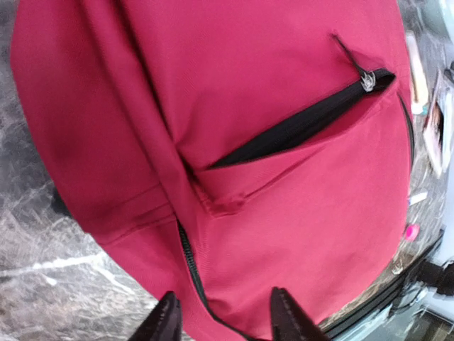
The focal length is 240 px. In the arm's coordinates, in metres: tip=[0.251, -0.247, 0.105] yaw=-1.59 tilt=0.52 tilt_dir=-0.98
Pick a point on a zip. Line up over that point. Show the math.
Zip: pixel (189, 262)
Going straight down, the gripper lands at: (186, 249)
Offset right in the image ≈ 0.001 m
Offset up in the image ≈ -0.010 m
Image right, in the arm's axes = (cos(yaw), sin(yaw)) = (cos(-1.59), sin(-1.59)) = (-0.019, -1.000)
Image up, in the arm's axes = (-sin(yaw), cos(yaw)) = (1.000, -0.019)
Move = offset right × image right + offset up × image up = 0.001 × (-0.019, -1.000) + (-0.010) × (1.000, -0.019) = (-0.010, -0.001) m
New position = tip + move = (0.251, -0.247) + (-0.010, -0.001) = (0.241, -0.248) m
Length of the move = √((-0.010)² + (-0.001)²) = 0.010 m
Lined up before moving (within 0.02 m)? 0.010 < 0.02, so yes
